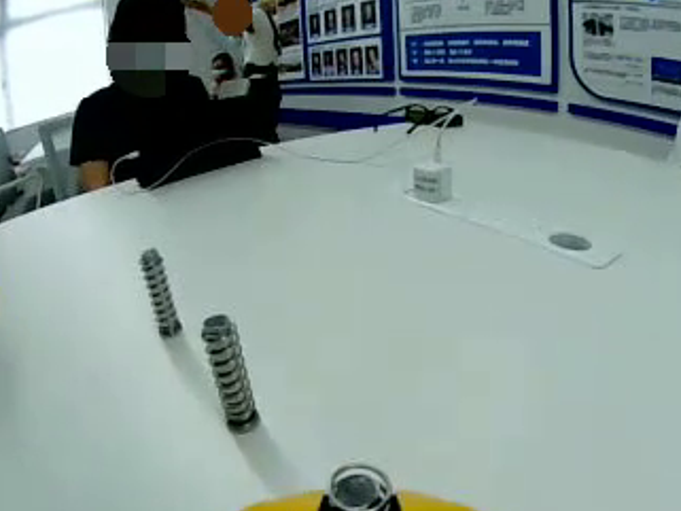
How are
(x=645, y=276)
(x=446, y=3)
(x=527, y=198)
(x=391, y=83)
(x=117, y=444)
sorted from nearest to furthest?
(x=117, y=444)
(x=645, y=276)
(x=527, y=198)
(x=446, y=3)
(x=391, y=83)

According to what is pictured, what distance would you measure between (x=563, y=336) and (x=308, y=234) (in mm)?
250

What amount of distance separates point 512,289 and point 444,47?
8.435 feet

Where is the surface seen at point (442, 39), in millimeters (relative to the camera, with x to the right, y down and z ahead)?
(599, -1323, 2443)

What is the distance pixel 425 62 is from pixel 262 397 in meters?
2.810

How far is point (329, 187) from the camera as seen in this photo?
565mm

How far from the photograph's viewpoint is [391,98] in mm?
3002

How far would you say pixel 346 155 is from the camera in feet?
2.444

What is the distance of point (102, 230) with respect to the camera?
49.8cm

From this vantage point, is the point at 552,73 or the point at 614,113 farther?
the point at 552,73

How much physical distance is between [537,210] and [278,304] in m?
0.306

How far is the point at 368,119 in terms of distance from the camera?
10.788 ft

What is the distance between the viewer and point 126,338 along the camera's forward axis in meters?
0.273

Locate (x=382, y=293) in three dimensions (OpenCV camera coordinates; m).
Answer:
(0.029, 0.026, 0.306)

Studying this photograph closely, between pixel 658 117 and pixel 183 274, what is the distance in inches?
81.09

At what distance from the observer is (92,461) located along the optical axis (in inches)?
6.81

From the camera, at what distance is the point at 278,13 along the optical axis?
12.507 feet

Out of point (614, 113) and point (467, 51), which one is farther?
point (467, 51)

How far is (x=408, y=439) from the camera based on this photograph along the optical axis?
18.3 cm

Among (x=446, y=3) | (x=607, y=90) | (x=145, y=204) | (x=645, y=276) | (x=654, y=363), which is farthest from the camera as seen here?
(x=446, y=3)

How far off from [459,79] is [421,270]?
2465mm

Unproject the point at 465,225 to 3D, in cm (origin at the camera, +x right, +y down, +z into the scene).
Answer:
(11.9, -2.9, 41.6)
